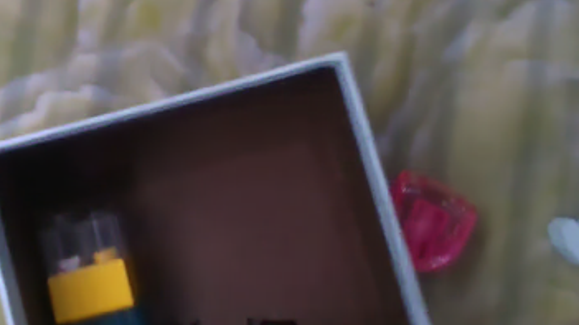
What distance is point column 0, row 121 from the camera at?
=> roughly 0.332 meters
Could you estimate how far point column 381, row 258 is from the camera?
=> roughly 0.347 meters
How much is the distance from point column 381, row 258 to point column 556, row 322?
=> roughly 0.085 meters
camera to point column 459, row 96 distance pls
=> roughly 0.355 meters
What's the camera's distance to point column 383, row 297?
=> roughly 0.346 meters
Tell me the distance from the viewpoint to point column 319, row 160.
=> roughly 0.345 meters
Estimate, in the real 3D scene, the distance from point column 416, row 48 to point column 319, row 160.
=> roughly 0.070 meters
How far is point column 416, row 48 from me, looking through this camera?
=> roughly 0.354 meters
